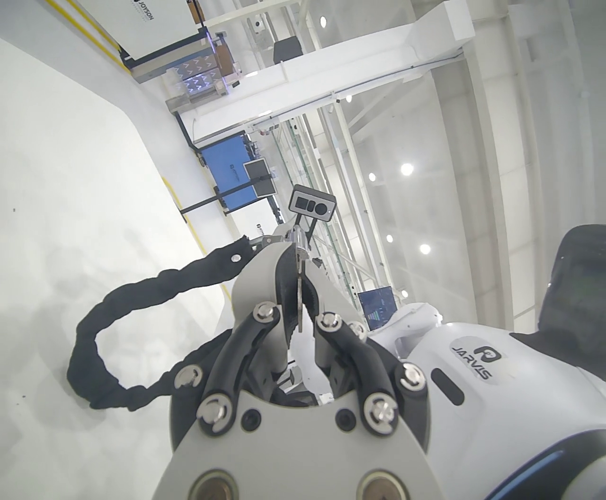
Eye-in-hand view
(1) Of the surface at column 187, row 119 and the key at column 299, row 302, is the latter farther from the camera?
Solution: No
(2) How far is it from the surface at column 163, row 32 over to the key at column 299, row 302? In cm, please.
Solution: 347
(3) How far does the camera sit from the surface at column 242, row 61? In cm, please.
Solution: 376
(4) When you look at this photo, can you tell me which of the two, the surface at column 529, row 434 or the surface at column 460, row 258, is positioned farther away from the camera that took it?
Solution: surface at column 460, row 258
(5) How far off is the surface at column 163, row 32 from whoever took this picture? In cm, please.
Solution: 220
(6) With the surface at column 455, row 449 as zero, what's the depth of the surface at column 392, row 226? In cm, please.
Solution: 489
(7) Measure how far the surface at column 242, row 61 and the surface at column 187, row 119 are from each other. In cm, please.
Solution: 145
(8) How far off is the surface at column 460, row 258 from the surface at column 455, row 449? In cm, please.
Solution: 492
